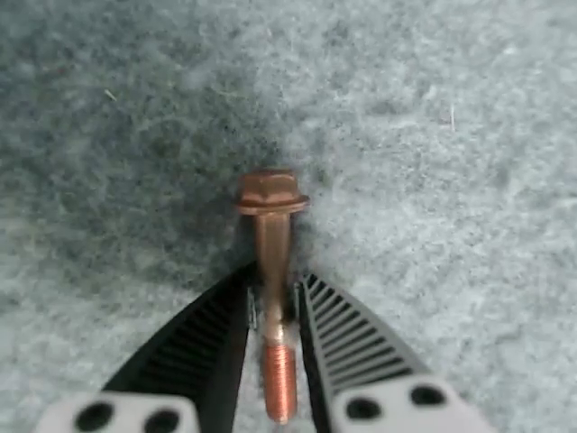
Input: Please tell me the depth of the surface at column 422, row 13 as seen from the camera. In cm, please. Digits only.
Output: 11.5
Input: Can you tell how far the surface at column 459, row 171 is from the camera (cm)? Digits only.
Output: 12.5
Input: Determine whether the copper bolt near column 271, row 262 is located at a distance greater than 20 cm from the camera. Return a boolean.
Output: False
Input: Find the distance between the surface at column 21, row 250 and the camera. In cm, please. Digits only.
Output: 10.9
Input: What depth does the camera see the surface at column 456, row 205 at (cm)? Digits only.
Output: 12.6
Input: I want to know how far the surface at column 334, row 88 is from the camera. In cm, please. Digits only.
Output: 11.5
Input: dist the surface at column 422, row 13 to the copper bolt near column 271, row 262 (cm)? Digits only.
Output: 8.2
